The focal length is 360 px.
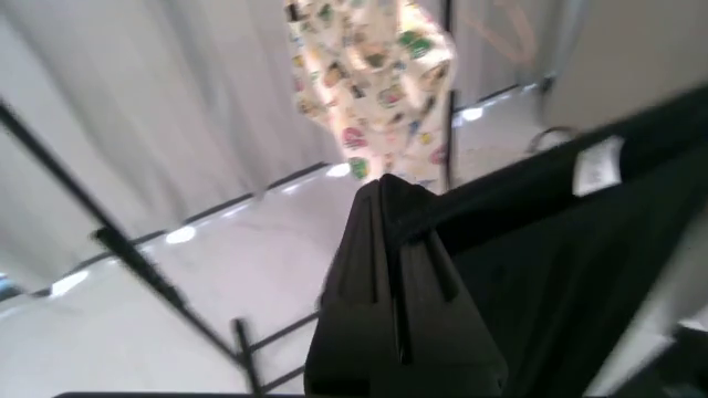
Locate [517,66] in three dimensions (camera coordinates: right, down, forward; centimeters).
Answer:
(92.2, -74.3, 198.4)

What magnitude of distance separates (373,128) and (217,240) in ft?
3.657

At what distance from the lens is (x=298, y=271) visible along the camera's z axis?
1.391 meters

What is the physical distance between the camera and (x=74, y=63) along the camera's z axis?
112.9 cm

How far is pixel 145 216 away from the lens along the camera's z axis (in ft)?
4.966

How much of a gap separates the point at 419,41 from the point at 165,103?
116.1 cm

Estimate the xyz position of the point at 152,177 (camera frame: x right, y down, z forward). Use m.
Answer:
(-0.804, -0.094, 1.448)

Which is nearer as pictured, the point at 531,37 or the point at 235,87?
the point at 235,87

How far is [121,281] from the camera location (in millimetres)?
1465

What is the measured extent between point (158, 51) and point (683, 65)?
5.976 feet

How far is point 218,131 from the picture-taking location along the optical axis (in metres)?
1.461

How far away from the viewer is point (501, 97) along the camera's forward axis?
2.020 m

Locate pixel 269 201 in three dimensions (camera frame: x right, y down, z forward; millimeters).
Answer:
(-379, 6, 1673)

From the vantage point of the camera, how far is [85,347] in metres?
1.283

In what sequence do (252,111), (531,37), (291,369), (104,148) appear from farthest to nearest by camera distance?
1. (531,37)
2. (252,111)
3. (104,148)
4. (291,369)

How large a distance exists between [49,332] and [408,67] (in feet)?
5.365

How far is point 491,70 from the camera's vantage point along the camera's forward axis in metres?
1.911

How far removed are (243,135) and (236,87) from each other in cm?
20.2

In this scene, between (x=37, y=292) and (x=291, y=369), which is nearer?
(x=291, y=369)

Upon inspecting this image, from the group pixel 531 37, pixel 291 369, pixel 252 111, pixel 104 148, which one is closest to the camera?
pixel 291 369

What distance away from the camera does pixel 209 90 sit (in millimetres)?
1365

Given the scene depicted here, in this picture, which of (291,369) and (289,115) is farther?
(289,115)

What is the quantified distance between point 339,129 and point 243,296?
0.871 meters
